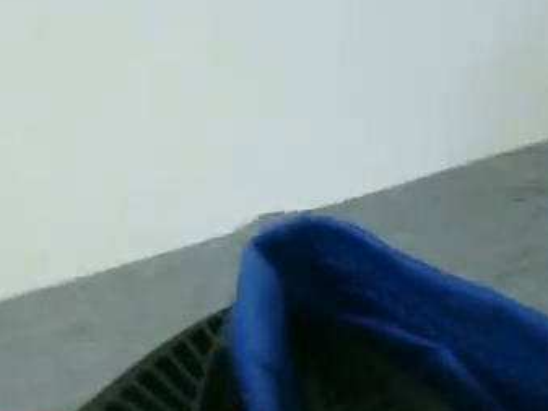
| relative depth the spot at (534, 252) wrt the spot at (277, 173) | -86 mm. |
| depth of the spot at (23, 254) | 577 mm. |
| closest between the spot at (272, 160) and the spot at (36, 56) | The spot at (36, 56). |
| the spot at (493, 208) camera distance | 485 mm. |
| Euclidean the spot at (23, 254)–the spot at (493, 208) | 354 mm. |
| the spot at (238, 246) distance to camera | 556 mm. |
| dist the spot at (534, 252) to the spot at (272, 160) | 190 mm. |
